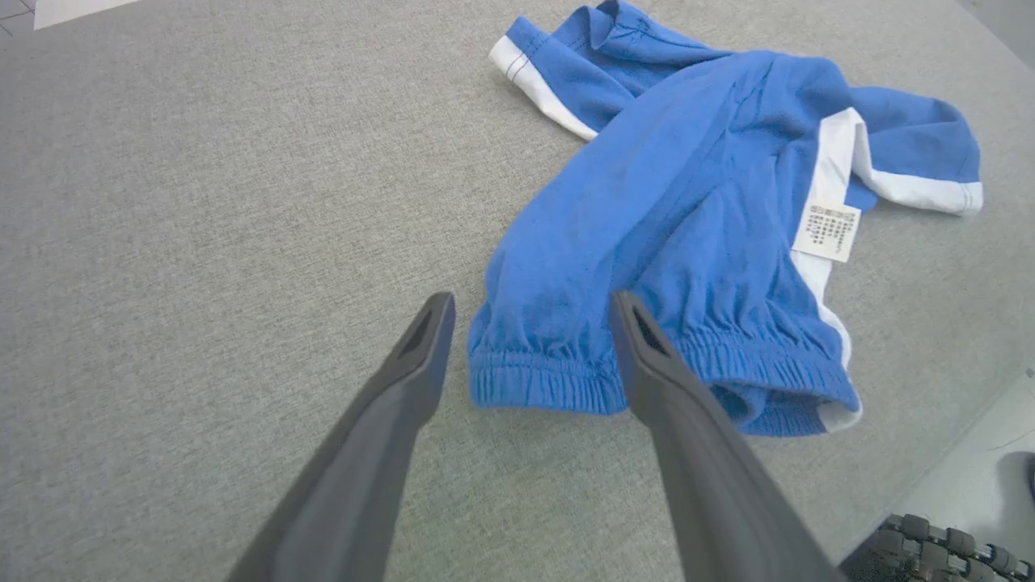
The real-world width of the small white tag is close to 2.6 cm.
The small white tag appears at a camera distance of 18.0 cm.
